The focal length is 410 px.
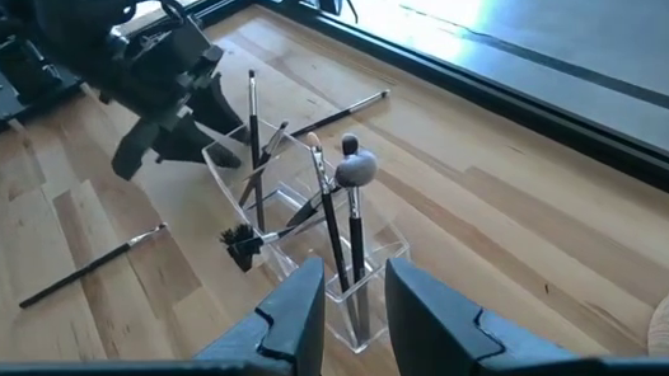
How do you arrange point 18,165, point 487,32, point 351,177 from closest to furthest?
point 351,177, point 18,165, point 487,32

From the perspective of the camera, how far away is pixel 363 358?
277 mm

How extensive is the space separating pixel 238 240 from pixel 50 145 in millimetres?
458

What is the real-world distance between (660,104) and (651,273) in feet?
5.868

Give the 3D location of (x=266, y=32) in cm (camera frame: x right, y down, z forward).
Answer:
(-10.5, -23.8, 63.8)

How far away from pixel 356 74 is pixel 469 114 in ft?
0.513

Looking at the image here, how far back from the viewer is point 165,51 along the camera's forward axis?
0.351 m

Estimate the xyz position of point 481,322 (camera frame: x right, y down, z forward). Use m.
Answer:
(0.025, 0.023, 0.070)

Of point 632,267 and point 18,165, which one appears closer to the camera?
point 632,267

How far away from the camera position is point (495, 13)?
7.666ft

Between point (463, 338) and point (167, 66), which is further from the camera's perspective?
point (167, 66)

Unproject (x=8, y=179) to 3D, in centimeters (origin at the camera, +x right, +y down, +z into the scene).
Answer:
(-40.2, -1.0, 49.3)

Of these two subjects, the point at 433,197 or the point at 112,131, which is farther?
the point at 112,131

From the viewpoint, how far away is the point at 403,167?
39.2 centimetres

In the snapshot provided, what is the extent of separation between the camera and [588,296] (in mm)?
279

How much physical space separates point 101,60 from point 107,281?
19.2cm

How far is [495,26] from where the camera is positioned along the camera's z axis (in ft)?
7.368

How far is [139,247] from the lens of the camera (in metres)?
0.381

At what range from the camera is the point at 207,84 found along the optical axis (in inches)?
16.67

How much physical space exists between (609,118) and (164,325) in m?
1.842

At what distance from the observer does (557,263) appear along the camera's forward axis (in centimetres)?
30.0

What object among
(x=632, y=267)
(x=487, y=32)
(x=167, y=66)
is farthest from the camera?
(x=487, y=32)

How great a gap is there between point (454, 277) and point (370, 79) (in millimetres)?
281
